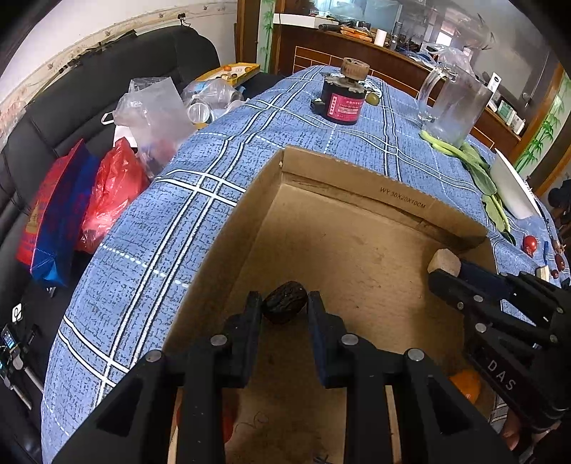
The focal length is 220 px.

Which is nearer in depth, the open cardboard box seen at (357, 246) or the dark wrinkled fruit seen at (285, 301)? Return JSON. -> {"estimate": "dark wrinkled fruit"}
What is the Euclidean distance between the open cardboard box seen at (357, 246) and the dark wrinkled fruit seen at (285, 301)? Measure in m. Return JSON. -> {"estimate_m": 0.074}
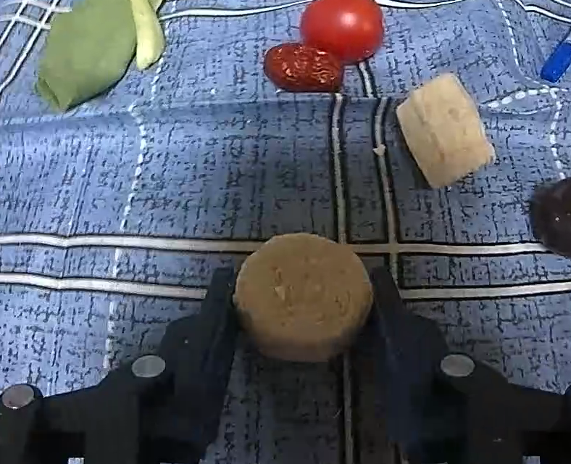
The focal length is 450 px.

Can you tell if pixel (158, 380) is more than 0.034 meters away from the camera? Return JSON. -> {"estimate": true}
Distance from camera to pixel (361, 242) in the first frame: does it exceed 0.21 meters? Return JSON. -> {"estimate": false}
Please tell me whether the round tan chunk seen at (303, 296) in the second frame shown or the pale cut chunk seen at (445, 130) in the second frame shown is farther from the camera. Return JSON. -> {"estimate": "pale cut chunk"}
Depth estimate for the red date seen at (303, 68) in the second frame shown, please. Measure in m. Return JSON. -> {"estimate_m": 0.151}
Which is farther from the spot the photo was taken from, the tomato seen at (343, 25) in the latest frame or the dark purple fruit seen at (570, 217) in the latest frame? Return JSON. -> {"estimate": "tomato"}
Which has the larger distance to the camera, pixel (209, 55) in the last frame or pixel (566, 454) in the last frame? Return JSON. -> {"estimate": "pixel (209, 55) in the last frame"}
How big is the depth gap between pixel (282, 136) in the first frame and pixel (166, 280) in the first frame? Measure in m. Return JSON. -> {"estimate_m": 0.079}
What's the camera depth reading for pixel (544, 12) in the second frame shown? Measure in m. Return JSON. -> {"estimate_m": 0.178}
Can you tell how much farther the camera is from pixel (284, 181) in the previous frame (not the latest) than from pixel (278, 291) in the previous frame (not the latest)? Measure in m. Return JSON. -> {"estimate_m": 0.058}
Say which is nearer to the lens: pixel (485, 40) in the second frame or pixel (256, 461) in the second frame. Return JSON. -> {"estimate": "pixel (256, 461) in the second frame"}
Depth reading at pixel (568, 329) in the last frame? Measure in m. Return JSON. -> {"estimate_m": 0.123}
